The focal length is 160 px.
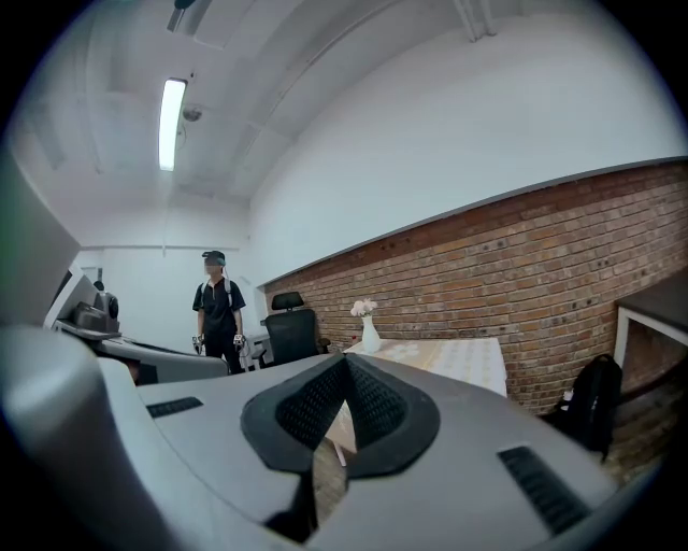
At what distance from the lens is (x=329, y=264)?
1566 mm

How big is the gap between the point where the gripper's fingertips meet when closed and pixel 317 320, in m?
1.701

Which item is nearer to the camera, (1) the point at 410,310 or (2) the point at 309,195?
(1) the point at 410,310

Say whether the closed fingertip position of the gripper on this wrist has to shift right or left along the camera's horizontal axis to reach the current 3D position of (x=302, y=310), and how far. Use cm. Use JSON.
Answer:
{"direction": "left", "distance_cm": 45.6}

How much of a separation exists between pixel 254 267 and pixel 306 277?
1.453 m

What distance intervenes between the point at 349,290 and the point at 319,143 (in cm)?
151.8

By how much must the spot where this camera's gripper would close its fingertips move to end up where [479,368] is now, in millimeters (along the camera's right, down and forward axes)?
(486, 284, 326)

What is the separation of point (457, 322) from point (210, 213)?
3774mm

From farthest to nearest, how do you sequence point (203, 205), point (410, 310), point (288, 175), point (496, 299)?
1. point (203, 205)
2. point (288, 175)
3. point (410, 310)
4. point (496, 299)

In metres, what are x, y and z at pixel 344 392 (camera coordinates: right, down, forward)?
(-0.001, 0.079, 0.094)

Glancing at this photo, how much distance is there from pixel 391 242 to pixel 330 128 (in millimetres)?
1328

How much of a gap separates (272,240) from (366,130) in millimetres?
1719

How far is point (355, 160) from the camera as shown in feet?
3.711

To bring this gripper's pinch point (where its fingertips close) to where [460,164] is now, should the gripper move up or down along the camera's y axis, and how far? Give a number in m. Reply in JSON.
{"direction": "up", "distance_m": 0.651}

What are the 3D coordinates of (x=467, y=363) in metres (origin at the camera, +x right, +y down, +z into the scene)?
(0.471, 0.345, 0.497)

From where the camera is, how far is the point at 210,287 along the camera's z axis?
4.738ft

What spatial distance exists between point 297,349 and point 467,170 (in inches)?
75.51

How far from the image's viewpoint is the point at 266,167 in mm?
2155

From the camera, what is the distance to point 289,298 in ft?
5.610

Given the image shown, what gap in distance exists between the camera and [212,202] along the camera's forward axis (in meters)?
2.415

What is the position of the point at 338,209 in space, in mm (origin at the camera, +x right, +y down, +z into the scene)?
(-61, -529, 1272)

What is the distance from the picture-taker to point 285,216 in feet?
6.063

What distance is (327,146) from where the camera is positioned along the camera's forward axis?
4.383 ft

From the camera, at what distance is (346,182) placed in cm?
119.9

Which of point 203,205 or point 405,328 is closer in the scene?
point 405,328

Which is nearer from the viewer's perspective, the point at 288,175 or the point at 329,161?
the point at 329,161

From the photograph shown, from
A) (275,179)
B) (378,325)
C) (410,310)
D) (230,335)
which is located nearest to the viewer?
(410,310)
